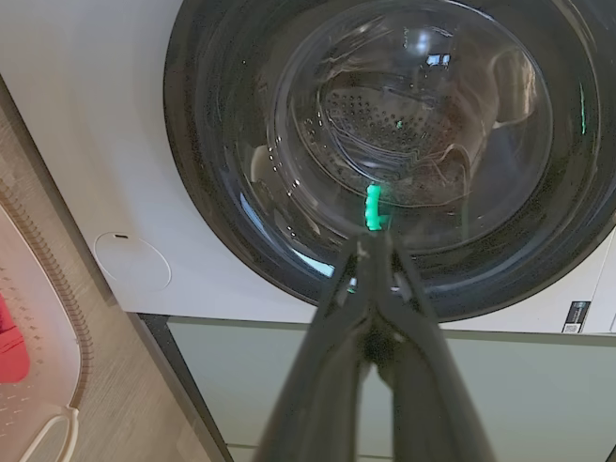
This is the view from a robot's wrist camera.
Depth estimate for the spot at pixel <349, 10>, please. I need it in millimetres. -> The photo places the spot at pixel <349, 10> at a depth of 400 mm.
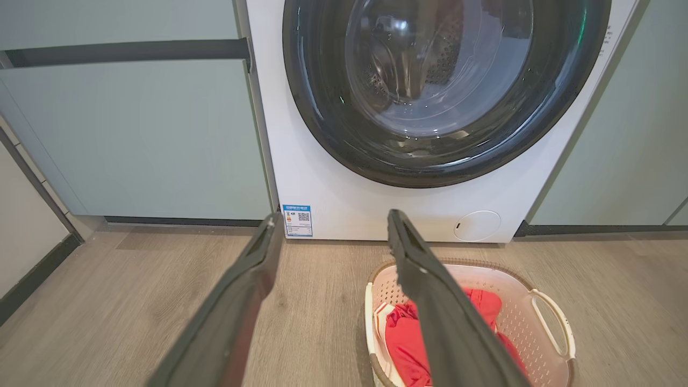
Depth estimate for the spot at pixel <599, 310>, please. I need it in millimetres. -> The photo places the spot at pixel <599, 310> at a depth of 562 mm.
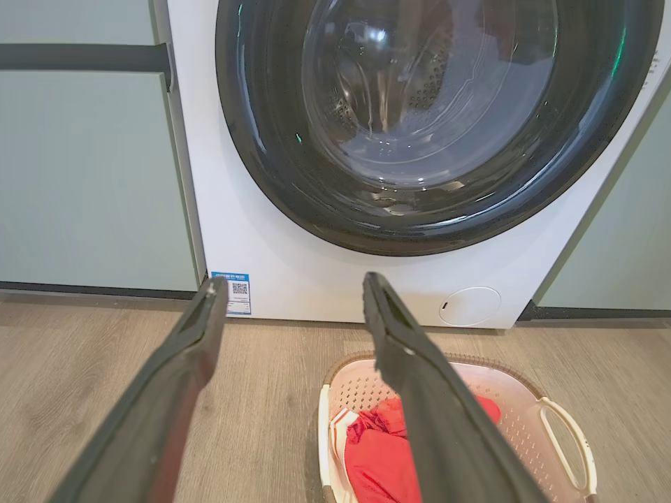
Depth estimate for the spot at pixel <539, 228>, please. I need it in millimetres. -> The photo places the spot at pixel <539, 228> at a depth of 555 mm.
